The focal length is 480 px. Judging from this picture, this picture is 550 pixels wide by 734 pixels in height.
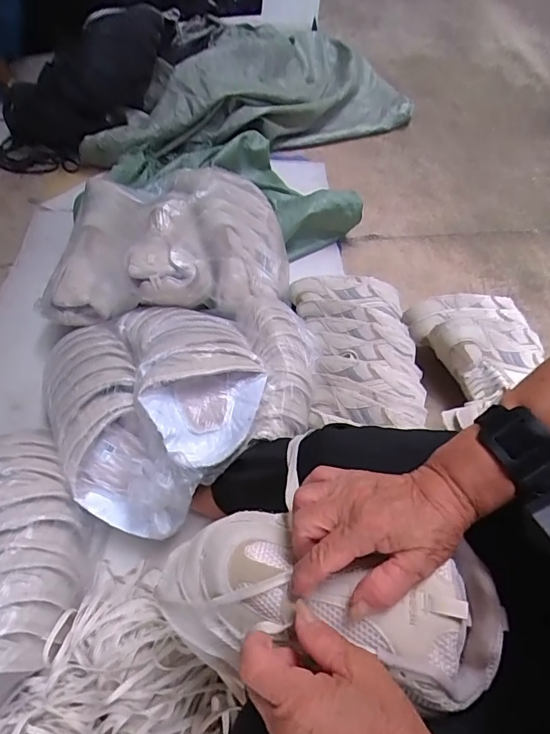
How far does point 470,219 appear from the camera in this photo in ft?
4.475

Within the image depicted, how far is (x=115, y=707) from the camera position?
0.537 metres

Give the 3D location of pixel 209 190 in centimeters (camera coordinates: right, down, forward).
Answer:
(-13.5, -36.4, 99.0)

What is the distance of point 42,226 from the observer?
1.218m

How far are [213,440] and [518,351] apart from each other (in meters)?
0.549

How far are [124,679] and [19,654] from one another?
12.7 centimetres

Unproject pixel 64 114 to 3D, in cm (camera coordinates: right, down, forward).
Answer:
(-60.5, -72.4, 137.1)

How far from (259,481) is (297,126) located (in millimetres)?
1298

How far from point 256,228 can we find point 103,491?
57.9 centimetres

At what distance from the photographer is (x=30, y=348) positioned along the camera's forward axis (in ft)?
3.155

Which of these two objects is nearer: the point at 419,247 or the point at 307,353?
the point at 307,353

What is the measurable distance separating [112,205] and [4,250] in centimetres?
39.2

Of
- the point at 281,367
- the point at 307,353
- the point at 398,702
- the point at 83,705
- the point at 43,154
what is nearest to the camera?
the point at 398,702

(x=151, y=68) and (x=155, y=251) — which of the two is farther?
(x=151, y=68)

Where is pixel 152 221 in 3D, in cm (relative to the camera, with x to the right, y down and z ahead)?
(-23.0, -27.3, 90.1)

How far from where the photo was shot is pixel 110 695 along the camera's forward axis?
0.545m

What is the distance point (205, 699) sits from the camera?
545 mm

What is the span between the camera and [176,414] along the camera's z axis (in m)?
0.692

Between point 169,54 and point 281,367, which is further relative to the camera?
point 169,54

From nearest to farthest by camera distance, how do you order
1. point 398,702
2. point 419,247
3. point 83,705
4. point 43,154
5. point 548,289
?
point 398,702 < point 83,705 < point 548,289 < point 419,247 < point 43,154

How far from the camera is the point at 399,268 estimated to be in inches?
45.90

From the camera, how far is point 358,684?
0.268 m

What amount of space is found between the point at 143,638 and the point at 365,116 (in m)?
1.744
